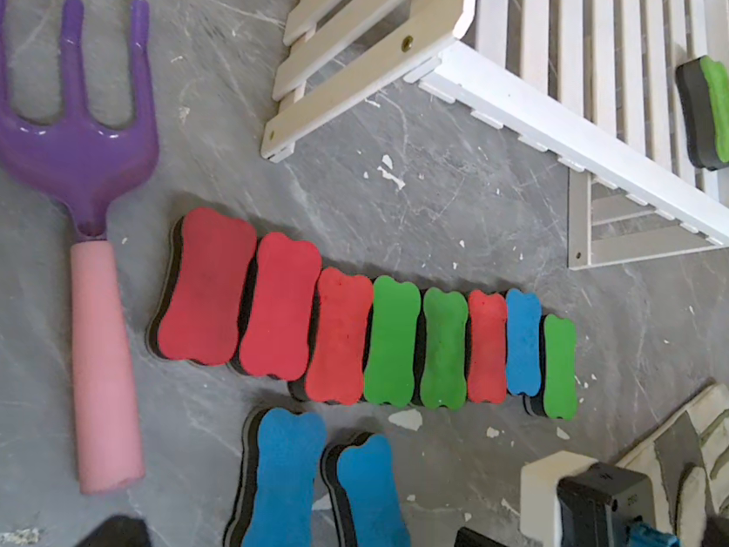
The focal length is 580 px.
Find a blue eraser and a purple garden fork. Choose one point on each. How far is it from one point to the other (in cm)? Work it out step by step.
Blue eraser: at (525, 382), depth ≈ 42.1 cm
Purple garden fork: at (84, 161), depth ≈ 27.5 cm
Offset in the image plane ≈ 27.2 cm
Depth offset = 42.1 − 27.5 = 14.6 cm
Total distance = √(offset in the image plane² + depth offset²) = √(27.2² + 14.6²) = 30.9 cm
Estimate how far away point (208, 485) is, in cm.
29.3
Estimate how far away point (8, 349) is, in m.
0.251
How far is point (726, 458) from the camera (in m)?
0.602
